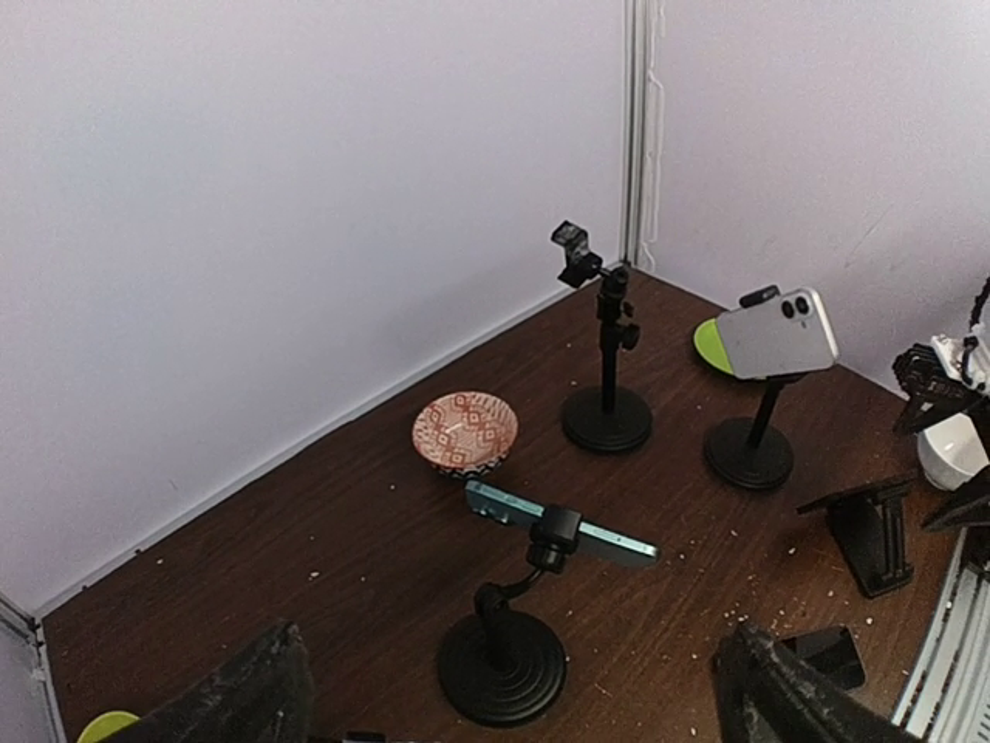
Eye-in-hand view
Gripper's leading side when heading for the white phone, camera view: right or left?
right
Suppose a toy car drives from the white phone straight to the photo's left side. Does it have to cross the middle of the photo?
yes
